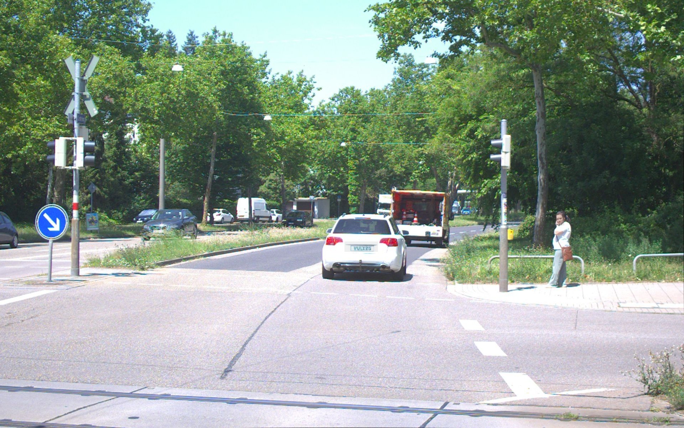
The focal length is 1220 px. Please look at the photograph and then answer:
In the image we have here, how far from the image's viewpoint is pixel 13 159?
6828 cm

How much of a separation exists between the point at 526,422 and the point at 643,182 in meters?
32.7

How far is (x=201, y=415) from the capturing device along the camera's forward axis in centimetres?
888

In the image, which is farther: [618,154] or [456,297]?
[618,154]

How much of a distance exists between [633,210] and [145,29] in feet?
122

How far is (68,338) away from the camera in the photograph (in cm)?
1349

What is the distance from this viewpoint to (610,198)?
4185cm

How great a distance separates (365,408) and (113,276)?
51.8 feet

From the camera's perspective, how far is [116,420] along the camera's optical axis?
873cm

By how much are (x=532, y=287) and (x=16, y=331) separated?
41.0 feet

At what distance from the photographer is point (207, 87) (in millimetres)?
66087

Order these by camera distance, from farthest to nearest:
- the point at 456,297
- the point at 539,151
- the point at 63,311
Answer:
the point at 539,151 > the point at 456,297 > the point at 63,311

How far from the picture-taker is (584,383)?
10.8 meters

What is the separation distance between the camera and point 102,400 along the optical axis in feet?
31.5

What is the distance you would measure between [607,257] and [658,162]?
13.5m

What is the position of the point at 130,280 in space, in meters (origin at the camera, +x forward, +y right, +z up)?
(23.31, -4.00, -1.34)

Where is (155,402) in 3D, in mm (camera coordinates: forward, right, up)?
(9506, -1436, -1491)

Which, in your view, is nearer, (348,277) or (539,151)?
(348,277)

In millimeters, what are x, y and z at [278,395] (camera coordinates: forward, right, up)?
(10021, -504, -1515)

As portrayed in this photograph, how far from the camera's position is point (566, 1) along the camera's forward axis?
87.2 feet

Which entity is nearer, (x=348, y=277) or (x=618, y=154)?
(x=348, y=277)

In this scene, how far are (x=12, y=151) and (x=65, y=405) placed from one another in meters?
60.3

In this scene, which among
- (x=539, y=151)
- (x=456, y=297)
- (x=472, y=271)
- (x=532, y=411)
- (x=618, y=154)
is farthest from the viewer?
(x=539, y=151)
